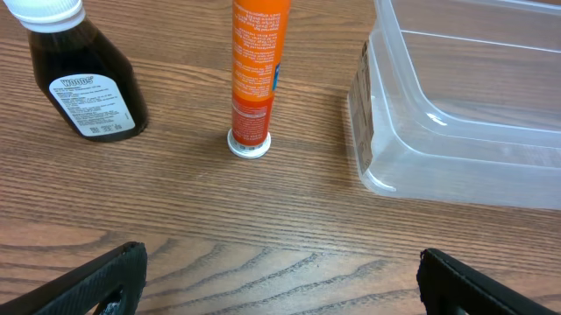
Query: Point (529, 264) — depth?
(a) 209 millimetres
(b) 71 millimetres
(c) 359 millimetres
(d) 122 millimetres
Result: (a)
Query: Under 60 millimetres from the camera, point (74, 32)?
(a) No
(b) Yes
Result: (a)
Query: At what distance from the camera does point (420, 209) appear?
(a) 112 millimetres
(b) 57 millimetres
(c) 432 millimetres
(d) 220 millimetres
Result: (d)
Query: Find the depth of point (167, 111).
(a) 98 millimetres
(b) 152 millimetres
(c) 235 millimetres
(d) 363 millimetres
Result: (c)
Query: From this vantage point, how far off is point (159, 24)?
(a) 186 millimetres
(b) 291 millimetres
(c) 119 millimetres
(d) 76 millimetres
Result: (b)
Query: what is distance of point (36, 283) to the camera
(a) 104 millimetres
(b) 244 millimetres
(c) 375 millimetres
(d) 159 millimetres
Result: (d)
Query: Can you measure point (420, 209) to point (36, 283)?
(a) 255 millimetres
(b) 52 millimetres
(c) 88 millimetres
(d) 150 millimetres
Result: (a)
